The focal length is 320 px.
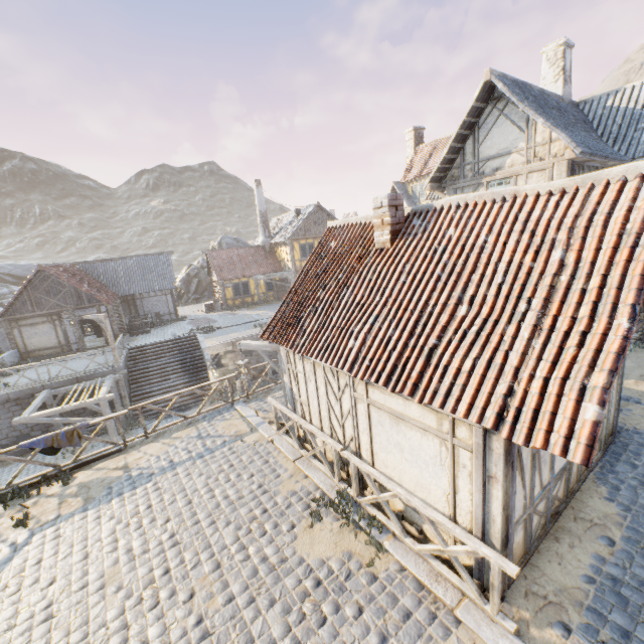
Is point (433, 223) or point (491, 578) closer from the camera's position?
point (491, 578)

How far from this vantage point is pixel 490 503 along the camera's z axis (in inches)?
180

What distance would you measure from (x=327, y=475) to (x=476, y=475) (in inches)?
155

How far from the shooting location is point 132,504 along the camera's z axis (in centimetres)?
762

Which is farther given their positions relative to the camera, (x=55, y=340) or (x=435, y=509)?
(x=55, y=340)

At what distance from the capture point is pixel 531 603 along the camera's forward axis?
477 cm

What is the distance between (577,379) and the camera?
12.3 feet

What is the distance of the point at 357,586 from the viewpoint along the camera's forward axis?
5273 millimetres

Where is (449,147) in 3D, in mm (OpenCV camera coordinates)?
(4571, -6269, 11562)

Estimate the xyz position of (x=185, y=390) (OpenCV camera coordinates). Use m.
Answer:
(-4.58, 2.32, 10.82)

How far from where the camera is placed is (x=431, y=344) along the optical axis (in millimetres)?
5320

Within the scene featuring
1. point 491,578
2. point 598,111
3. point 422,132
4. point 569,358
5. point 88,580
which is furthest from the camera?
point 422,132

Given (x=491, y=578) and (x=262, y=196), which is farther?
(x=262, y=196)

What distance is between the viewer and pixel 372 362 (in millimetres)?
6039

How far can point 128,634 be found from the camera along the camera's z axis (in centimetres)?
496

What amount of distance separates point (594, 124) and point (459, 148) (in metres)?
6.25

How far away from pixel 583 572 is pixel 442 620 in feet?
8.04

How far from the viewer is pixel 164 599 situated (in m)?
5.42

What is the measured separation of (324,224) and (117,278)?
18.7 meters

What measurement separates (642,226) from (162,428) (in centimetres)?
1228

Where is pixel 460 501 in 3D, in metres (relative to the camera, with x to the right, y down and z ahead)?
(2.13, 2.77, 4.96)

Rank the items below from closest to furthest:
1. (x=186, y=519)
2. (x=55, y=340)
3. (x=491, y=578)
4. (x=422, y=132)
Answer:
(x=491, y=578), (x=186, y=519), (x=55, y=340), (x=422, y=132)

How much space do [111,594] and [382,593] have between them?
4679mm
